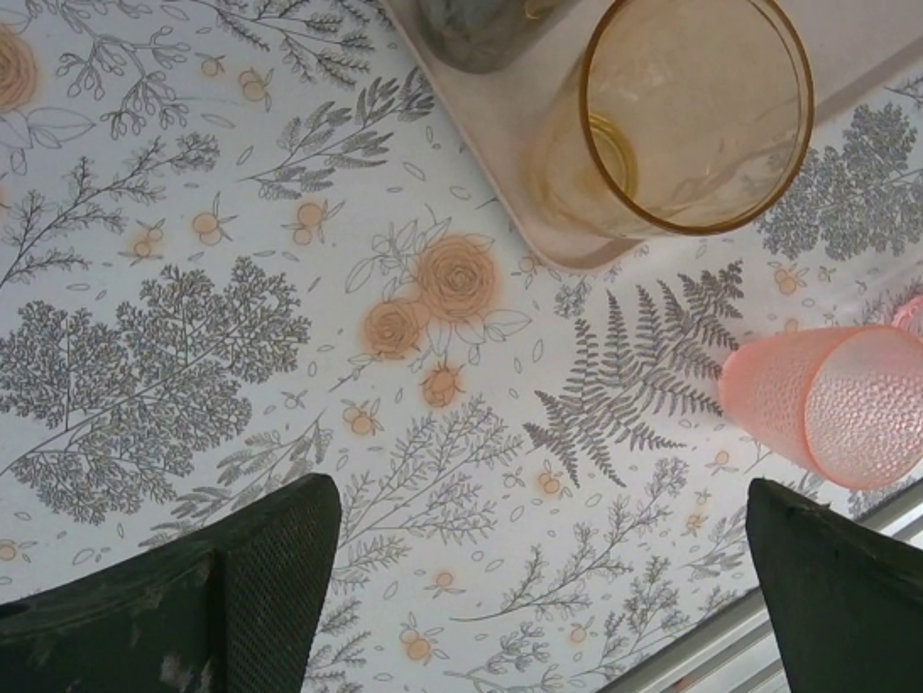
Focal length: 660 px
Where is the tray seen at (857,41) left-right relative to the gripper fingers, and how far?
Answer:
right by 17.9 cm
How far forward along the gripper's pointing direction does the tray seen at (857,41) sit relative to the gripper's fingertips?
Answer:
32.2 cm
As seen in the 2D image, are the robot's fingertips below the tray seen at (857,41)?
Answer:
yes
